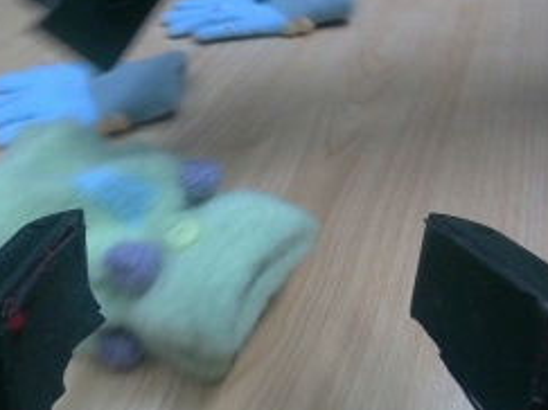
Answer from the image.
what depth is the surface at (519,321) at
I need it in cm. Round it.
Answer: 8 centimeters.
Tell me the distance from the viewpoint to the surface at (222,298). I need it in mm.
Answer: 142 millimeters.
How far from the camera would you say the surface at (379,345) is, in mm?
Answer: 152 millimeters.
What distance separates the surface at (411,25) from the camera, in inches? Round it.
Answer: 13 inches.
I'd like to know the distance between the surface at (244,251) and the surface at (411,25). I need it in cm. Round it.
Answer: 24 centimeters.
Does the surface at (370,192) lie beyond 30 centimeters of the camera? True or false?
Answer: False.
